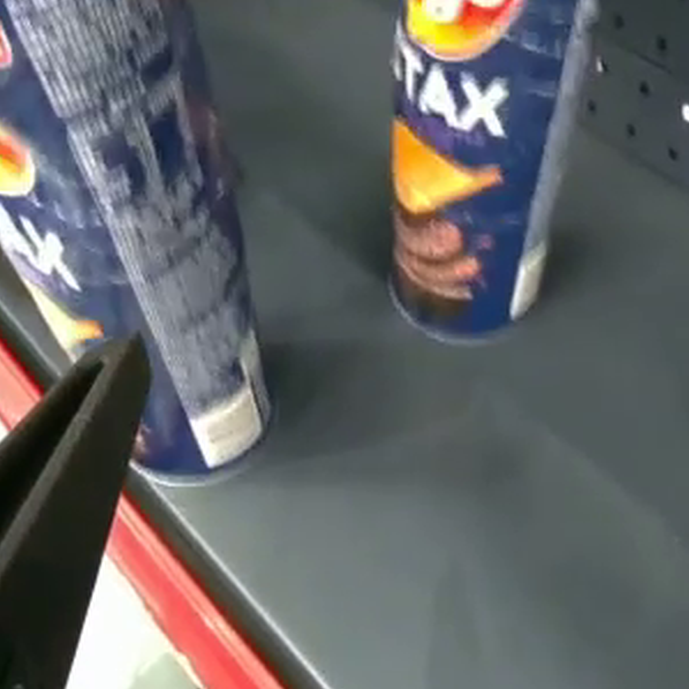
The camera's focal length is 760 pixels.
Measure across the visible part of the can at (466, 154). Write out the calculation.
Real size ≈ 5.7 cm
Endpoints: (392, 154), (563, 154)
Apparent size = 563 - 392 = 171 px
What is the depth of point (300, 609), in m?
0.257
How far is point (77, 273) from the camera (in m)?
0.188
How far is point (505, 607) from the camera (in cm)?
25.8
